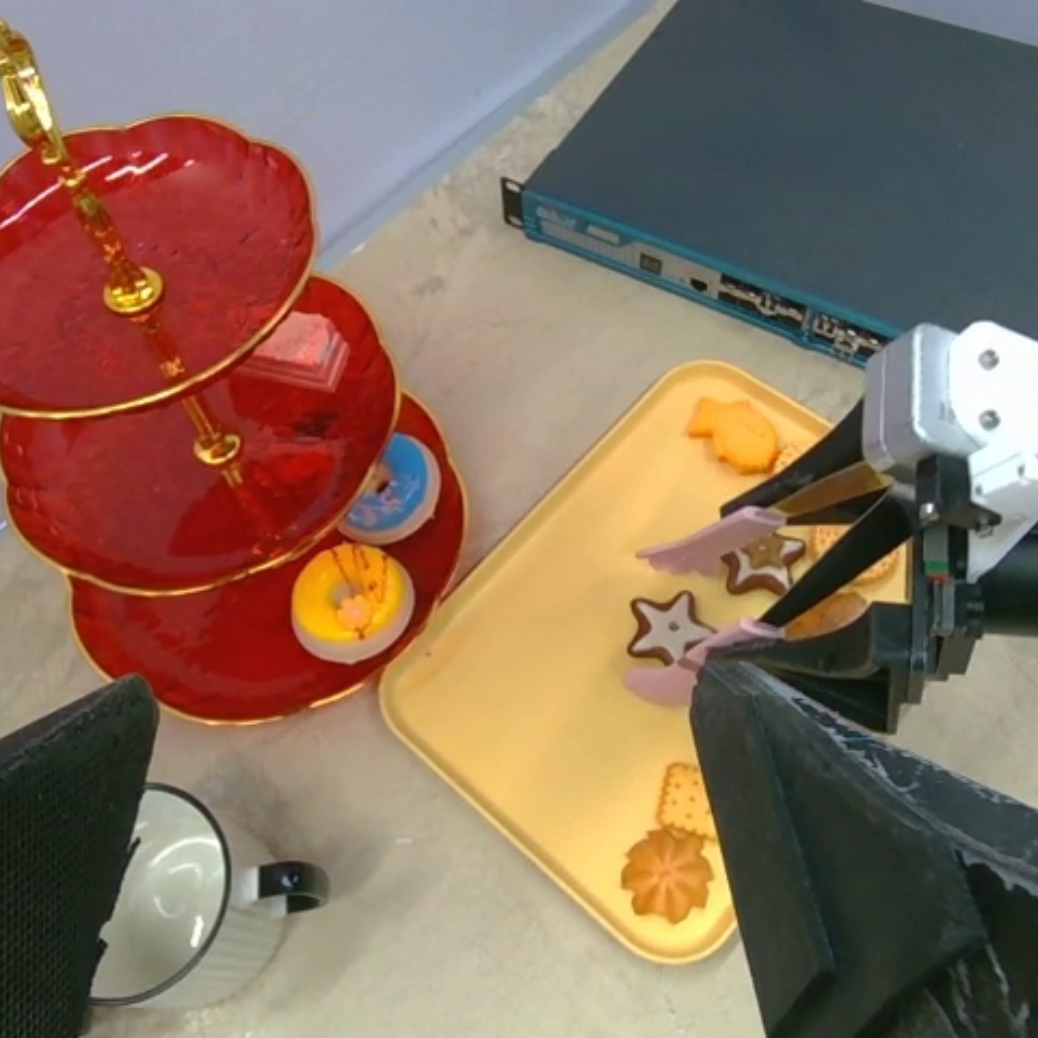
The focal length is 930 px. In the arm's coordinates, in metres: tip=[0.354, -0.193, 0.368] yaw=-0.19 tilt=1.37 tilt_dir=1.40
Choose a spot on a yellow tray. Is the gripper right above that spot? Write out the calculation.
Yellow tray: pixel (509, 701)
Spot straight below the gripper: (547, 948)
Offset right in the picture ≈ -0.017 m
Offset up in the picture ≈ 0.123 m
Picture right, in the arm's axes = (cos(yaw), sin(yaw)) = (cos(-0.19), sin(-0.19)) = (0.982, -0.189)
Picture up, in the arm's axes = (-sin(yaw), cos(yaw)) = (0.189, 0.982)
Move = offset right · picture right + offset up · picture up = -0.017 · (0.982, -0.189) + 0.123 · (0.189, 0.982) = (0.007, 0.124) m
Goal = tip + move = (0.354, -0.193) + (0.007, 0.124) = (0.361, -0.069) m
Distance to move = √(0.007² + 0.124²) = 0.124 m
Lined up (within 0.02 m)? 0.124 ≥ 0.02, so no
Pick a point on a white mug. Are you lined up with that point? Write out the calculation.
White mug: pixel (208, 896)
Spot straight below the gripper: (547, 948)
Offset right in the picture ≈ -0.137 m
Offset up in the picture ≈ 0.011 m
Picture right, in the arm's axes = (cos(yaw), sin(yaw)) = (cos(-0.19), sin(-0.19)) = (0.982, -0.189)
Picture up, in the arm's axes = (-sin(yaw), cos(yaw)) = (0.189, 0.982)
Move = offset right · picture right + offset up · picture up = -0.137 · (0.982, -0.189) + 0.011 · (0.189, 0.982) = (-0.132, 0.037) m
Goal = tip + move = (0.354, -0.193) + (-0.132, 0.037) = (0.222, -0.156) m
Distance to move = √((-0.132)² + 0.037²) = 0.137 m
Lined up (within 0.02 m)? 0.137 ≥ 0.02, so no
